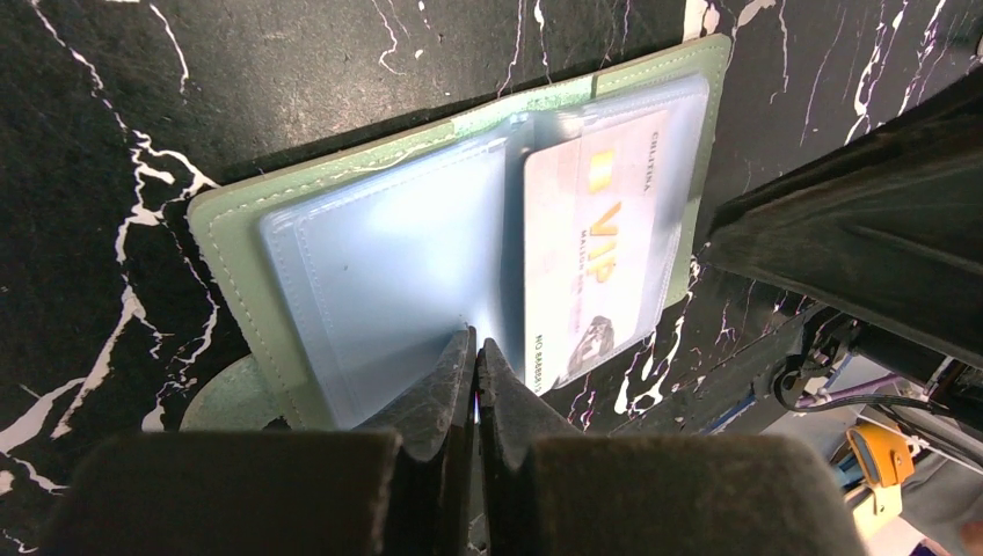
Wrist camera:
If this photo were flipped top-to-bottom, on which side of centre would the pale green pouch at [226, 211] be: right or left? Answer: Left
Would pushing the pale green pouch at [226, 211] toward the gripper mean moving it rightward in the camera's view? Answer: Yes
